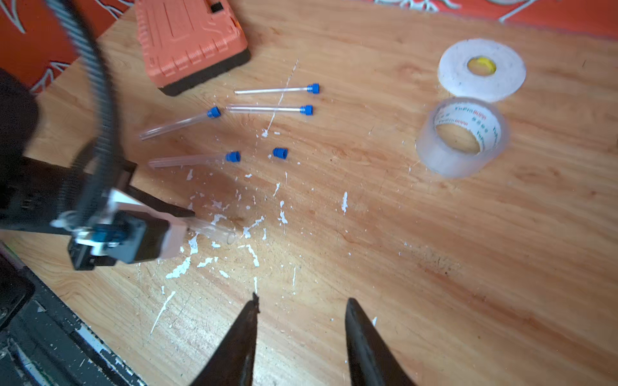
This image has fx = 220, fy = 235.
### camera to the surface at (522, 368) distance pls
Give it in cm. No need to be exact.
That's 22 centimeters.

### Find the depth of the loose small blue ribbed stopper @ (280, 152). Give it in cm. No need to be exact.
Roughly 34 centimeters.

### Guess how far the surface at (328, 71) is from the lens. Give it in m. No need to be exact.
About 0.41 meters from the camera.

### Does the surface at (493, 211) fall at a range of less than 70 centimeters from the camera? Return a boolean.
true

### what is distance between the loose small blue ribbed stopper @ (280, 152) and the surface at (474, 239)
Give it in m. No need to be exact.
~0.28 meters

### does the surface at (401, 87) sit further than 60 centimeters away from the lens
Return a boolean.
false

